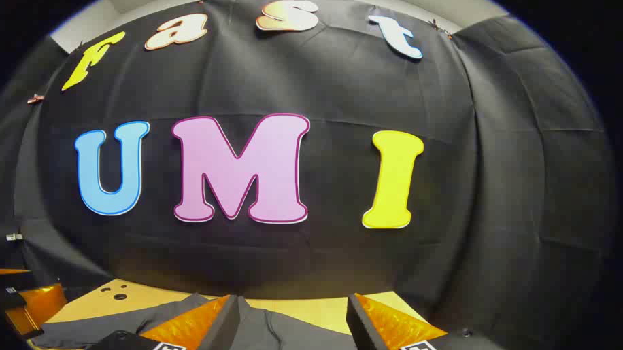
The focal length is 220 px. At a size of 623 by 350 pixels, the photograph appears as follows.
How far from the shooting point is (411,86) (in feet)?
1.99

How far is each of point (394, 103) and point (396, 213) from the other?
1.201 feet

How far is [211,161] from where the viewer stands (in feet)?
1.60

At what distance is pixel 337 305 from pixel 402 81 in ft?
2.68

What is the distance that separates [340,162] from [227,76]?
39.3 cm

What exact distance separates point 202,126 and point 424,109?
2.137 ft

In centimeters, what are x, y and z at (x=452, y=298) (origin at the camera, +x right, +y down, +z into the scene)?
(53.4, 46.9, 54.7)

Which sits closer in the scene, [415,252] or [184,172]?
[184,172]

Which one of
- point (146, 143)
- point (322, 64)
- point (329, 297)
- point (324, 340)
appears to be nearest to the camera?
point (324, 340)

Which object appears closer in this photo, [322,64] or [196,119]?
[196,119]

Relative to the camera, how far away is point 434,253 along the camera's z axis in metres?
0.63

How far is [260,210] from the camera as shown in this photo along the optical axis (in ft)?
1.71

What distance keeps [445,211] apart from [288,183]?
52.4 centimetres

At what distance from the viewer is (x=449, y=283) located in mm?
594

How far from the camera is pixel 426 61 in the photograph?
24.40 inches

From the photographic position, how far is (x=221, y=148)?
0.49m

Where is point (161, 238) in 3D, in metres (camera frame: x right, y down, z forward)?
(-0.431, 0.194, 0.495)

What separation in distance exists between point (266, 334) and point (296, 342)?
2.99 inches

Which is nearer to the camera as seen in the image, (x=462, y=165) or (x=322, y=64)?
(x=322, y=64)

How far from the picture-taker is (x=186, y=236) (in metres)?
0.51

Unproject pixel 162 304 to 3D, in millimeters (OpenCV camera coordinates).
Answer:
(-433, 418, 418)

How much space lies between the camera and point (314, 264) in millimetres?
579

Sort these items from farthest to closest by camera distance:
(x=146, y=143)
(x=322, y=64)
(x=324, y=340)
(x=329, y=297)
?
(x=329, y=297)
(x=322, y=64)
(x=146, y=143)
(x=324, y=340)
